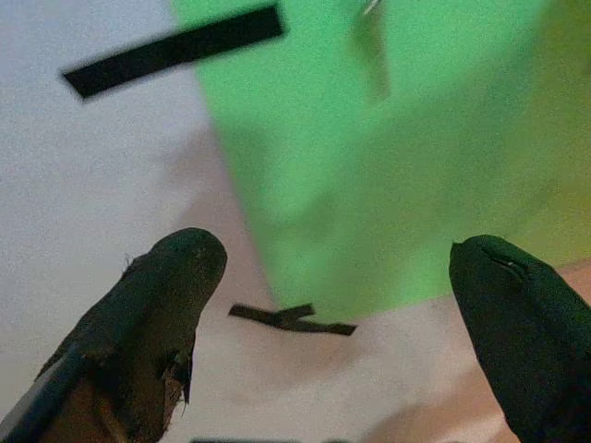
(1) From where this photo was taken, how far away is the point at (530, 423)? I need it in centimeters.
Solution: About 6.5 centimeters from the camera.
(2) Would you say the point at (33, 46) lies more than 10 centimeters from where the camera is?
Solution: Yep.
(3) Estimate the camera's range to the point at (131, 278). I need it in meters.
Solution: It's roughly 0.072 meters from the lens.
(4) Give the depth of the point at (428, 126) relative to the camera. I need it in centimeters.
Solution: Roughly 24.7 centimeters.
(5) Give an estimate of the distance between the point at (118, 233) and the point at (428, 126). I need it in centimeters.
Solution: Just about 22.0 centimeters.
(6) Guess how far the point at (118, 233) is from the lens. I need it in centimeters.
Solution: Around 25.5 centimeters.
